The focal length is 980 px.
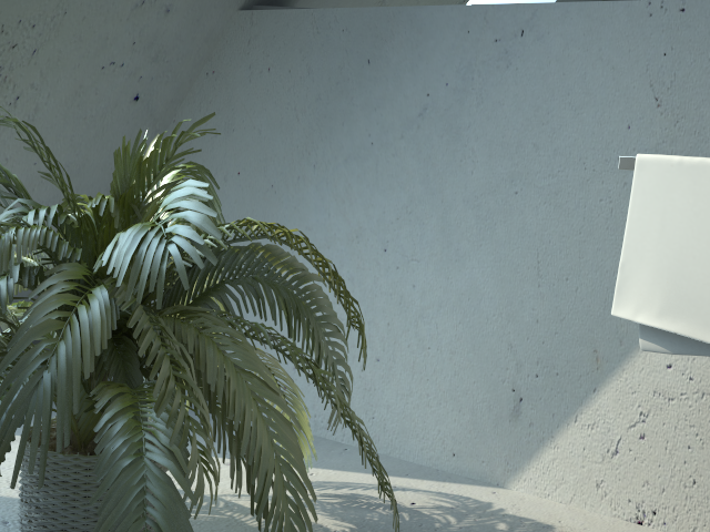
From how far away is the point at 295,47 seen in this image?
2.82 m

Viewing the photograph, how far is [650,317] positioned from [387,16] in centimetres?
110

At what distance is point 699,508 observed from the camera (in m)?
2.26

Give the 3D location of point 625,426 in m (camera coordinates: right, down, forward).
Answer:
(0.64, 0.38, 2.35)

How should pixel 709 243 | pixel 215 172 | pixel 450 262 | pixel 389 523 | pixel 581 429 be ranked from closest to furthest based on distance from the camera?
pixel 709 243, pixel 389 523, pixel 581 429, pixel 450 262, pixel 215 172

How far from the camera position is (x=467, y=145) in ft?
8.30

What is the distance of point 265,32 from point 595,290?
1.24 metres

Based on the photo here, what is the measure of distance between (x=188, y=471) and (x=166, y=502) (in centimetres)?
6

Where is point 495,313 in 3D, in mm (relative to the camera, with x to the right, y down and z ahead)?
(359, 120, 2521)

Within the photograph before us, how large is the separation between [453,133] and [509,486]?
92 cm

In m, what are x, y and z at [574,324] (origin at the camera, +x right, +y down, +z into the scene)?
(0.53, 0.14, 2.40)

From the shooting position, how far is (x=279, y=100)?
287 centimetres

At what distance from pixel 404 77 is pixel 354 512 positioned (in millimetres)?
1130

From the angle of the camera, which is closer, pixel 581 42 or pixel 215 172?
pixel 581 42

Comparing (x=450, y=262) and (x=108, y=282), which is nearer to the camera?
(x=108, y=282)

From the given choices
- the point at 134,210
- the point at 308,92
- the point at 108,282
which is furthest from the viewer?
the point at 308,92

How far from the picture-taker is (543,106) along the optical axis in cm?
240

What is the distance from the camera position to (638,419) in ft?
7.64

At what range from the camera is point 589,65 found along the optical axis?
7.63ft

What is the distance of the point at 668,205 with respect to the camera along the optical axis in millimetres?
2044

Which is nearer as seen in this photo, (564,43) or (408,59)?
(564,43)

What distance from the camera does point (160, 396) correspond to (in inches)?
57.3

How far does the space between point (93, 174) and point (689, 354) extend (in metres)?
1.87
